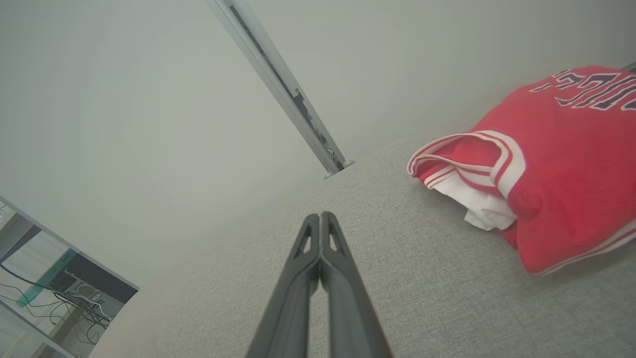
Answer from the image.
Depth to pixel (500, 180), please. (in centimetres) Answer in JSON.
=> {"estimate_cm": 17.7}
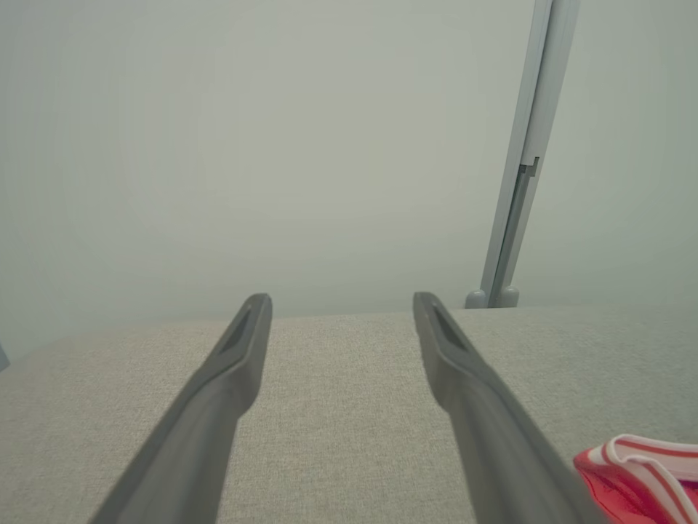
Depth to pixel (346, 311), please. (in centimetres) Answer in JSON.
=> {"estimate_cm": 70.9}
